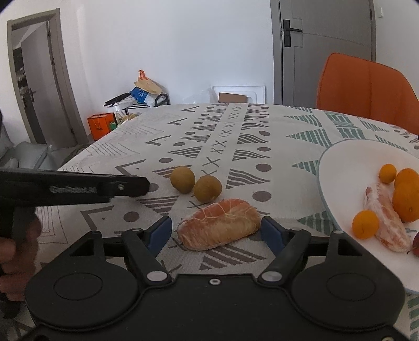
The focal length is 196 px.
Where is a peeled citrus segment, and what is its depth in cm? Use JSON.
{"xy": [220, 223], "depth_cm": 14.9}
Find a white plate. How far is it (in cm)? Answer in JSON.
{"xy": [340, 170], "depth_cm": 17.3}
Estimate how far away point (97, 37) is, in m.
1.535
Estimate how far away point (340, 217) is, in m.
0.133
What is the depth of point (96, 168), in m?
0.266
